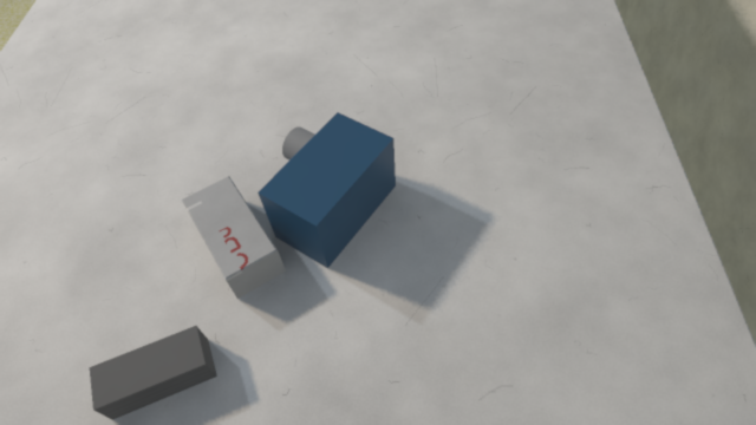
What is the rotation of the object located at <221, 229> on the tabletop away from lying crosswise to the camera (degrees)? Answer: 56°
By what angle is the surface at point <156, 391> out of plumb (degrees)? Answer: 1°
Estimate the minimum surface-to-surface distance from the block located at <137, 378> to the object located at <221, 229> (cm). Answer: 2.5 centimetres
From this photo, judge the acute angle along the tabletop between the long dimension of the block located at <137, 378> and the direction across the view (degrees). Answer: 23°
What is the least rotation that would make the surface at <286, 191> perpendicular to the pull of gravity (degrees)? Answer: 0°
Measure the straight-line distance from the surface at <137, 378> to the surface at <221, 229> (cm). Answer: 8.3 centimetres
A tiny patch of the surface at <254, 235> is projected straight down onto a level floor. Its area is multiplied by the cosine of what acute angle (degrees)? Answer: 0°
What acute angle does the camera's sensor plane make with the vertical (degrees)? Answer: 55°
